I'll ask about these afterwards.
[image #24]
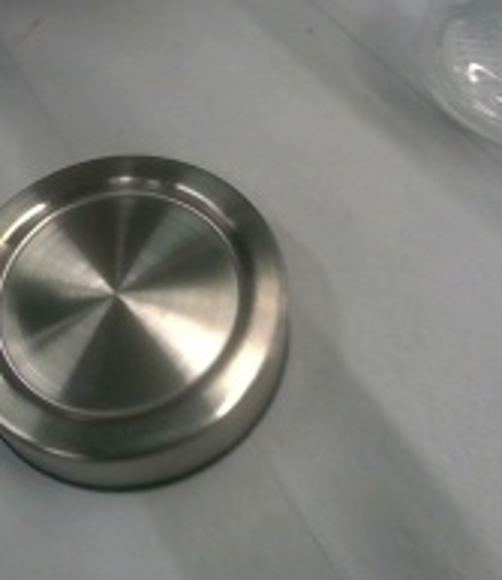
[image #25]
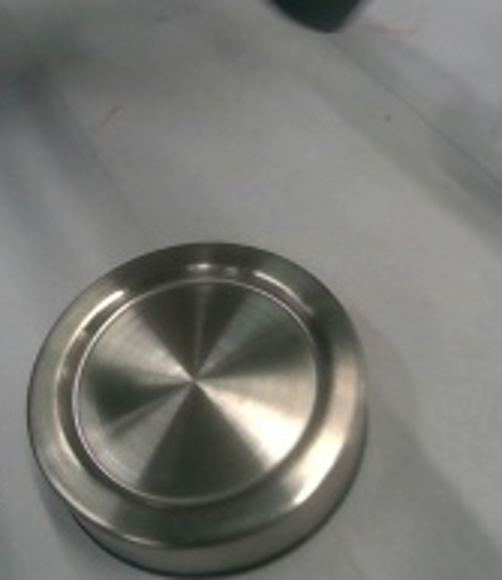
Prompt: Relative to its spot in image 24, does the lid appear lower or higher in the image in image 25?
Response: lower

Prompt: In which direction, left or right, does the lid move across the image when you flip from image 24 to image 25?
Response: right

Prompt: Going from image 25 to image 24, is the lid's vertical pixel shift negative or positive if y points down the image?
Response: negative

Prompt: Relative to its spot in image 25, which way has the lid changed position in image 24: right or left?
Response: left

